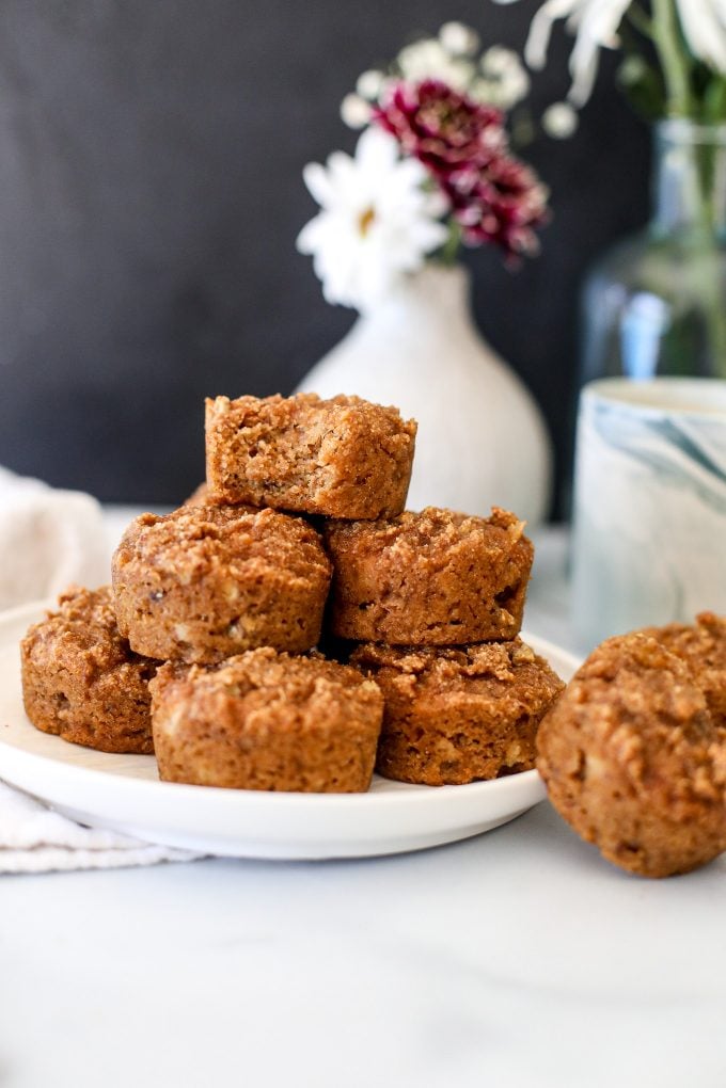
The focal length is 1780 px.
Roughly how far is the flower arrangement seen at column 424, row 169 from the white ceramic vase seen at column 445, row 398 in the actual scene in metres? Roughly is fine. Format: JSON

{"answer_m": 0.09}

What's the real length of the golden brown muffin top seen at column 270, row 690, longest dimension in metres? Roughly is fine. Format: JSON

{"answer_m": 0.06}

I'm about to grab the flower arrangement seen at column 424, row 169. How wide is it in metres? Roughly is fine. Format: JSON

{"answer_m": 0.09}

What's the range from the camera to the flower arrangement seen at column 424, row 169 in metres? Roughly is fine. Format: JSON

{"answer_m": 0.71}

